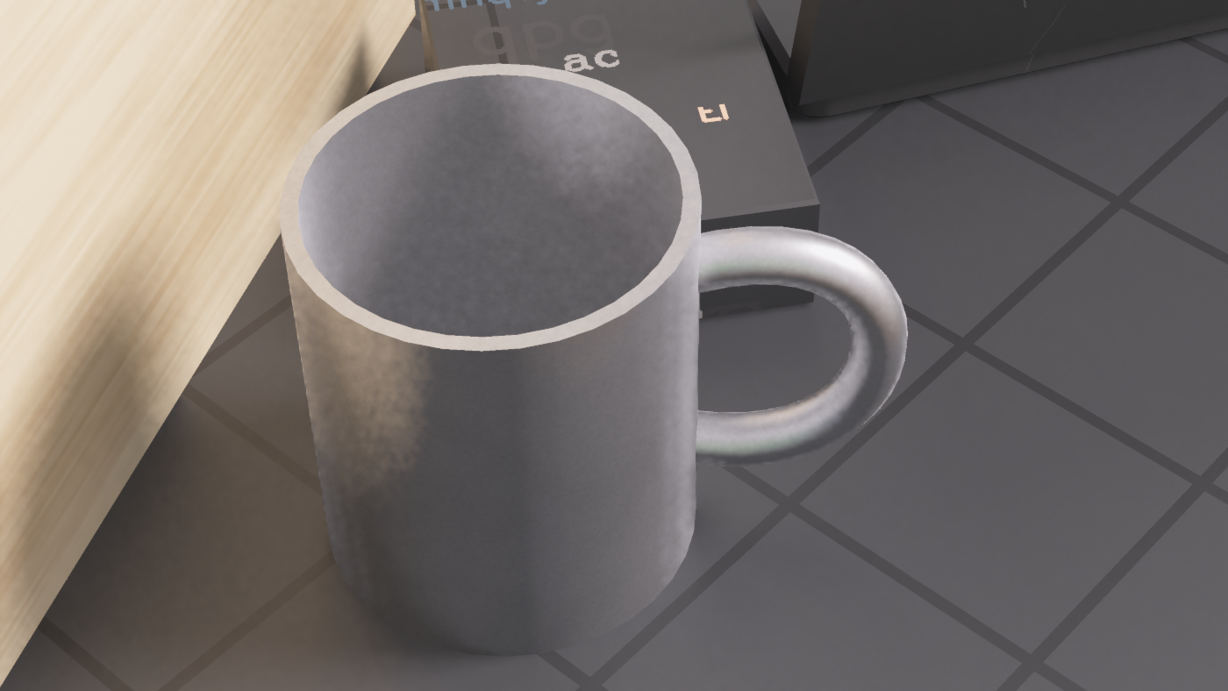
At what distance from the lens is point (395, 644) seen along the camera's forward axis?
433 millimetres

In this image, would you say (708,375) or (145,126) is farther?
(708,375)

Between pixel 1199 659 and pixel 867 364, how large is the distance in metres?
0.080

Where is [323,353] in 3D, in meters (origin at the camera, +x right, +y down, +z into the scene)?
(-0.048, 0.001, 0.394)

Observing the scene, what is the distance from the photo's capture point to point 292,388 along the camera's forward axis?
477 mm

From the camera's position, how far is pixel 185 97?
0.448m

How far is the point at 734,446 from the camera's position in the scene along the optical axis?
17.17 inches

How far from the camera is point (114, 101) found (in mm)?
420

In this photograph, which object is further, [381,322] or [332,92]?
[332,92]

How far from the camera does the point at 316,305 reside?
38.5 cm

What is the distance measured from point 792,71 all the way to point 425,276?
11.3 cm

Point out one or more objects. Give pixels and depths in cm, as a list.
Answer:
- mug (546, 426): 38.8 cm

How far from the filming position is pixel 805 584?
0.441m

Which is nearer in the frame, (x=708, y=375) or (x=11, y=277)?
(x=11, y=277)

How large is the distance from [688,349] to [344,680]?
0.087m

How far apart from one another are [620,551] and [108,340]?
102 mm

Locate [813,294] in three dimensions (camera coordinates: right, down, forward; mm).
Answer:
(41, -10, 489)

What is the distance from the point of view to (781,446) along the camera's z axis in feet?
1.429
